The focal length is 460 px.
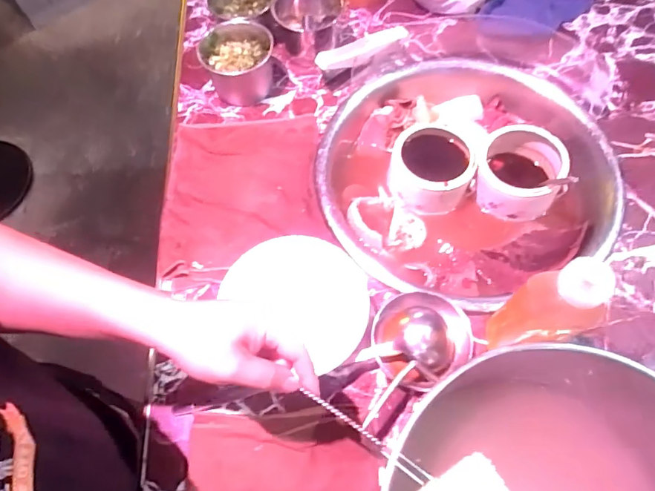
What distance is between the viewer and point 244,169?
2.289 ft

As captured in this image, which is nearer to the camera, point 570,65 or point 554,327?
point 554,327

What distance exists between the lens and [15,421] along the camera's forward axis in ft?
0.921

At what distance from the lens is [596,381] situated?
1.801 ft

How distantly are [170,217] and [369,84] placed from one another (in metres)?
0.387

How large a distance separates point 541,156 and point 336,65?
14.29 inches

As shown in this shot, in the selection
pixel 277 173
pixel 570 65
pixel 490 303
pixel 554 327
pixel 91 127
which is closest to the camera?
pixel 554 327

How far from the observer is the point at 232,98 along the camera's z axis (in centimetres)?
77.2

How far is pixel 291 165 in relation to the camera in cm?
69.3

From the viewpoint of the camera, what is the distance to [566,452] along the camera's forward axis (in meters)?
0.558

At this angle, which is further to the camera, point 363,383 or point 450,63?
point 450,63

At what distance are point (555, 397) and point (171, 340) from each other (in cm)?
46.7

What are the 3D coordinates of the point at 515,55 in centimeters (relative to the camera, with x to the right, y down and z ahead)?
(31.8, -32.1, 77.9)

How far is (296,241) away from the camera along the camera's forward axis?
572 millimetres

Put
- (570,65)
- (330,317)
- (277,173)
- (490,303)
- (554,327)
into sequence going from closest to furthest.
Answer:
(554,327), (330,317), (490,303), (277,173), (570,65)

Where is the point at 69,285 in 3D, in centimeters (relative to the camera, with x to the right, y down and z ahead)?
(-20.7, 3.2, 37.1)

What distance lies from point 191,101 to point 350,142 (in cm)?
27.5

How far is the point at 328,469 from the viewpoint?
51.8 centimetres

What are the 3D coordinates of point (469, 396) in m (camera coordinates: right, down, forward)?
(0.182, 0.194, 0.592)

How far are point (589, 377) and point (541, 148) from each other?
374 millimetres

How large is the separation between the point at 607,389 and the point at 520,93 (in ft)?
1.593

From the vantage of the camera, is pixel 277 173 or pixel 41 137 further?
pixel 41 137

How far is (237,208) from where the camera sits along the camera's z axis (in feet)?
2.204
